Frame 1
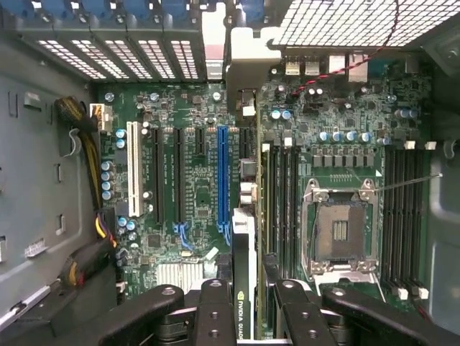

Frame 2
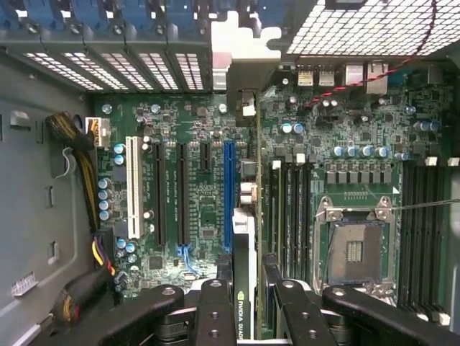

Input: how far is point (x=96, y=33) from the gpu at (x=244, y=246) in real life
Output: Approximately 0.126m
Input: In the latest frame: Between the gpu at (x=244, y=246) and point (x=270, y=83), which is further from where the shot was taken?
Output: Point (x=270, y=83)
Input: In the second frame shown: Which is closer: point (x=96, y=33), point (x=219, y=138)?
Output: Point (x=96, y=33)
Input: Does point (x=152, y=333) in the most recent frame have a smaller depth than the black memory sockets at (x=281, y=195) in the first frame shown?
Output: Yes
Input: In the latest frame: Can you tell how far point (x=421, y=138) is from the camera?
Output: Approximately 0.258m
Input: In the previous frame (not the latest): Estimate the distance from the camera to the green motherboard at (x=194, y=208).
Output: Approximately 0.273m
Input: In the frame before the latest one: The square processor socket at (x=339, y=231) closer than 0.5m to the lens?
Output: Yes
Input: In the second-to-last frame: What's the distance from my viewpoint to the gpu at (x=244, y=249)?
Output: Approximately 0.138m
